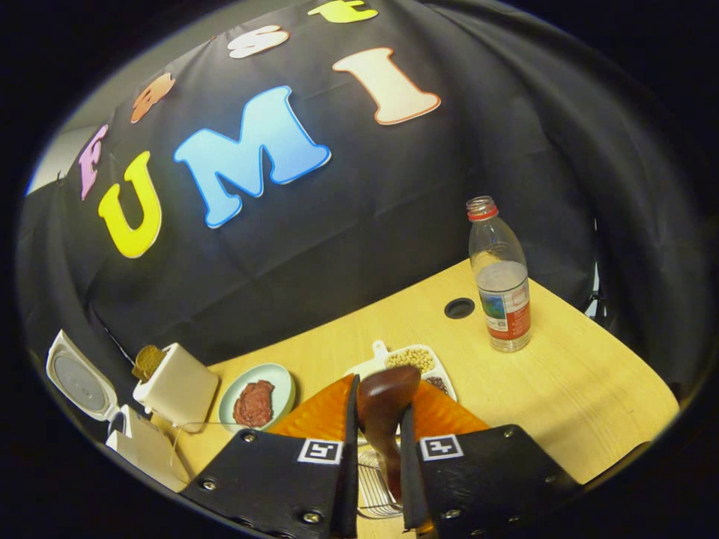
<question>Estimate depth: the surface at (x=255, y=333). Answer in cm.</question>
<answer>approximately 60.2 cm</answer>
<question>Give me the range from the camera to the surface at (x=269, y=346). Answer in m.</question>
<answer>approximately 0.564 m</answer>
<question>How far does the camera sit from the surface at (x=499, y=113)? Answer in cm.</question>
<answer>approximately 37.9 cm</answer>
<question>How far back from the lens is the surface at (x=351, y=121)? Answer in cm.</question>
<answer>approximately 43.0 cm</answer>
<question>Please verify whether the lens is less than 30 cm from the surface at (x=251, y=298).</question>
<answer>no</answer>
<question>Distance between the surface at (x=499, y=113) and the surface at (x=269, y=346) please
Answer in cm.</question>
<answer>approximately 88.3 cm</answer>
